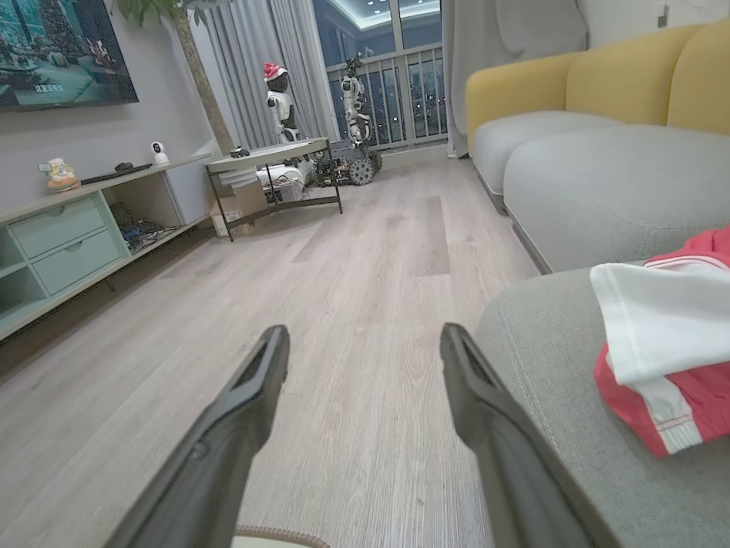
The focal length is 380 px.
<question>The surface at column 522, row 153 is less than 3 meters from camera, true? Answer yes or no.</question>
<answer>Yes.</answer>
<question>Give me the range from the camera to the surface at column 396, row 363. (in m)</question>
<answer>Around 0.95 meters.</answer>
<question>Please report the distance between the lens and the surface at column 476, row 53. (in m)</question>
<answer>Around 3.19 meters.</answer>
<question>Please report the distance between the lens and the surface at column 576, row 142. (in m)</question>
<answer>Around 1.26 meters.</answer>
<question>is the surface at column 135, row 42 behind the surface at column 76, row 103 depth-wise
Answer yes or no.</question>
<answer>Yes.</answer>
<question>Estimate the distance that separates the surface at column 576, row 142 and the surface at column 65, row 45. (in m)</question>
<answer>Around 2.55 meters.</answer>
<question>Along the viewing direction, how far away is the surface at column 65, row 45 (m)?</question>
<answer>Around 1.99 meters.</answer>
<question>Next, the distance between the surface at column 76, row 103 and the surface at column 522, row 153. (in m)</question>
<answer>Around 2.26 meters.</answer>
